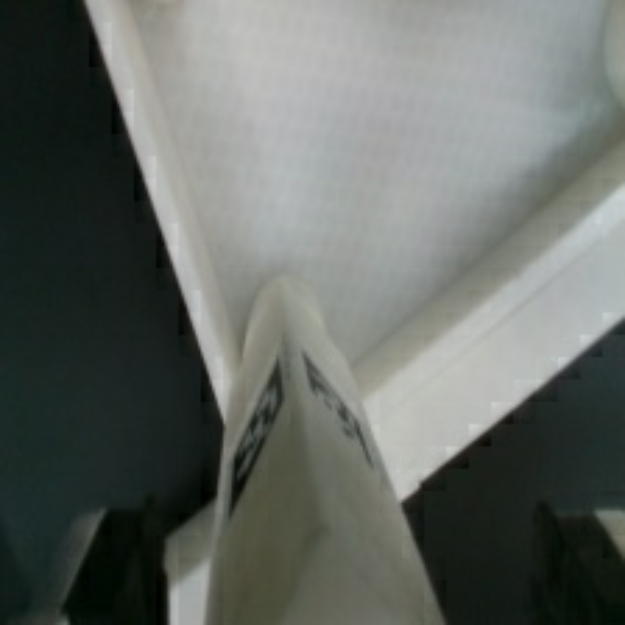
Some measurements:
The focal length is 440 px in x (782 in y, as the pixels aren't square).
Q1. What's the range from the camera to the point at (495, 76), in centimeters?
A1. 18.3 cm.

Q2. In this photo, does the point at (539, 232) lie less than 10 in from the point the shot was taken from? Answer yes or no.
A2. Yes.

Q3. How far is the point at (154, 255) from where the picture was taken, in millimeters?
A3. 183 mm.

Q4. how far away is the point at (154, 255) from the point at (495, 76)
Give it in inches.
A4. 5.8 in.

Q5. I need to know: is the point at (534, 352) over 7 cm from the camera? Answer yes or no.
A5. Yes.

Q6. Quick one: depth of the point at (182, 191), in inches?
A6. 6.7 in.

